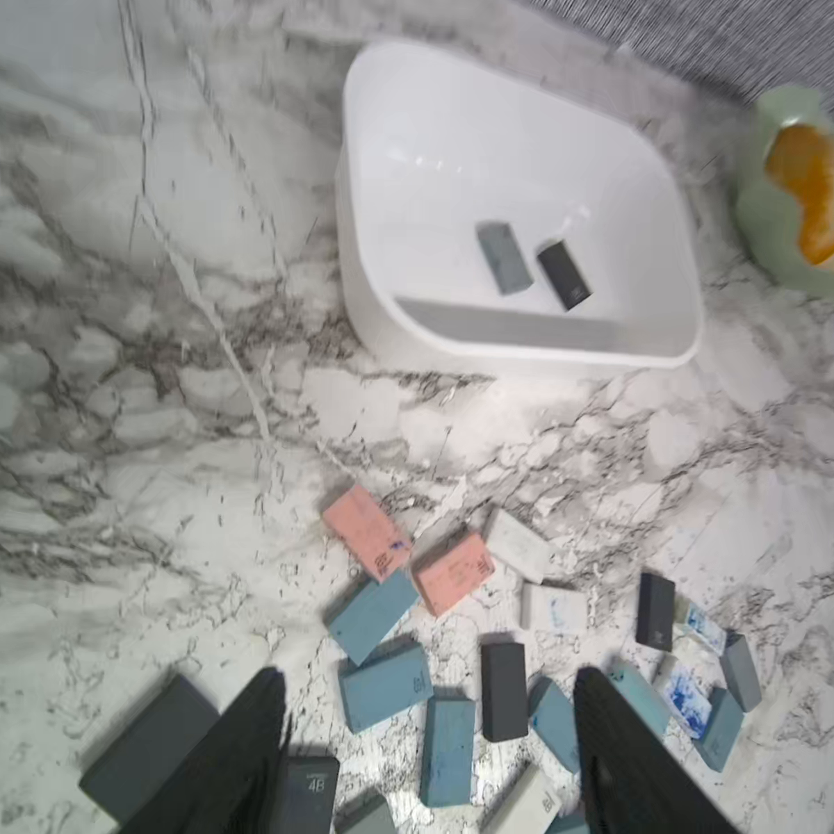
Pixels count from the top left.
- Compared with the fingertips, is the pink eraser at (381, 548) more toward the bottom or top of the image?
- Top
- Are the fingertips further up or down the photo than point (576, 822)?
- Up
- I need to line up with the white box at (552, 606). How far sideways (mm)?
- 79 mm right
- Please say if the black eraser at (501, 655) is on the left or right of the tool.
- Right
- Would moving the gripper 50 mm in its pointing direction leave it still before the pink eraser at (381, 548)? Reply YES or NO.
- YES
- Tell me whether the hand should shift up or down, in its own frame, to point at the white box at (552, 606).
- Down
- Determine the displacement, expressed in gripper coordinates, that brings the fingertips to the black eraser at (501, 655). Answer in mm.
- 44 mm right / 138 mm down / 116 mm forward
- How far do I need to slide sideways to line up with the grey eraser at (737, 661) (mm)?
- 232 mm right
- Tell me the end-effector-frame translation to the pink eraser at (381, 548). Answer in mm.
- 21 mm left / 73 mm down / 124 mm forward
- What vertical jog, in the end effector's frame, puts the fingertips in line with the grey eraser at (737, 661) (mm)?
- 214 mm down
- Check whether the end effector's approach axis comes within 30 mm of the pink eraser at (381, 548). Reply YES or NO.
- NO
